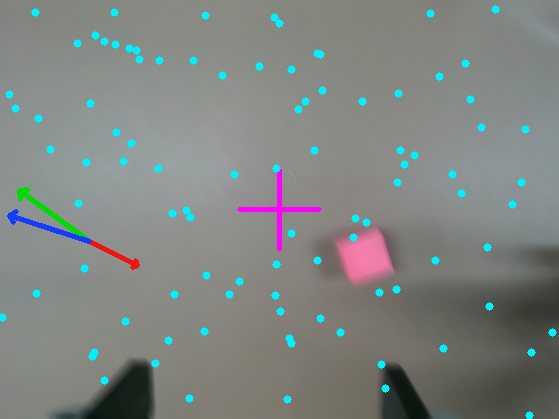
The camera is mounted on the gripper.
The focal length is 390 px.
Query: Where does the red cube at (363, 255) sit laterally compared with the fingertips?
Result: right 0.108 metres
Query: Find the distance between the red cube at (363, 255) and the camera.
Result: 0.533 metres
